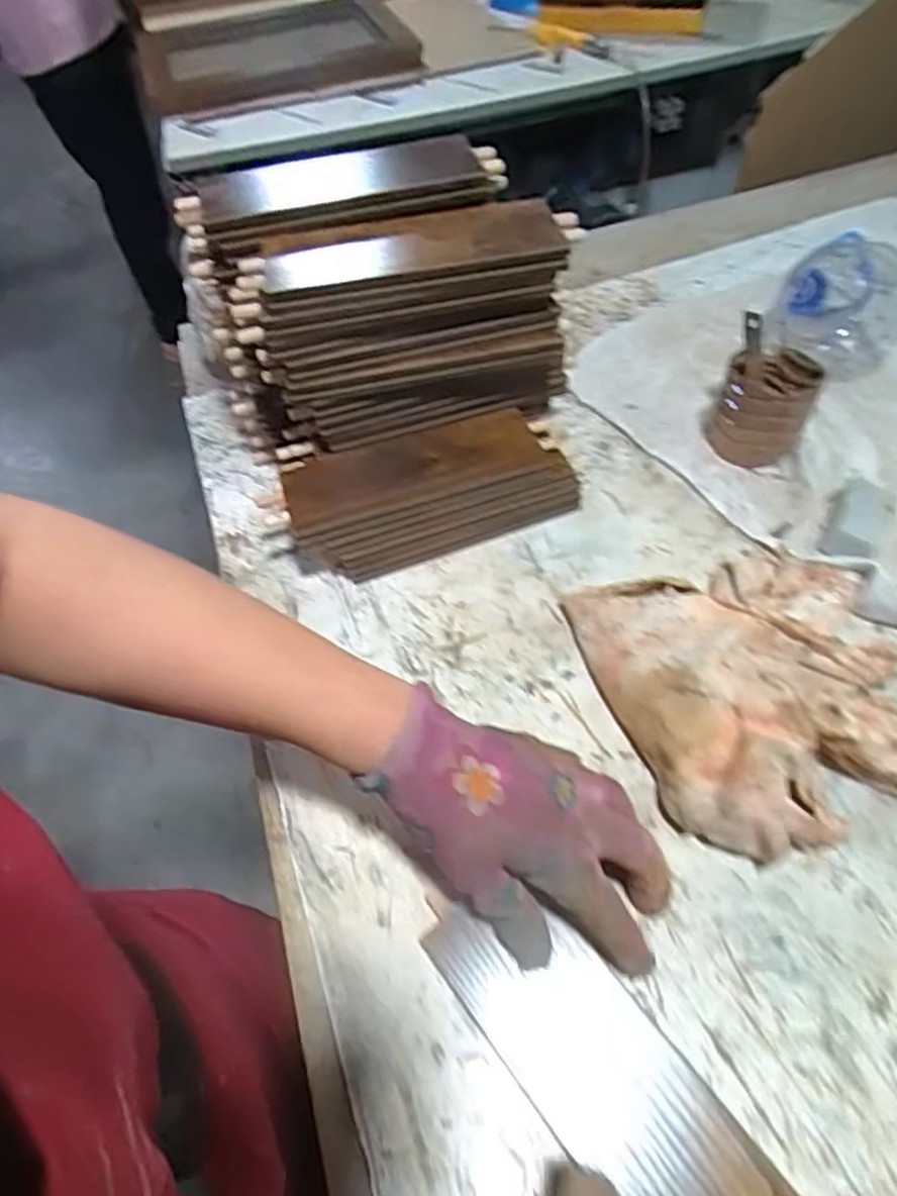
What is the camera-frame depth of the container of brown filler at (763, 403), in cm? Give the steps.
Opposite edges: (788, 351), (736, 466)
True span across the view ≈ 9.8 cm
Apparent span = √((788 - 736)² + (466 - 351)²) = 126 px
Focal length ≈ 660 px
Distance from the camera = focal length × true span / apparent span = 660 × 9.8 / 126 = 51.3 cm
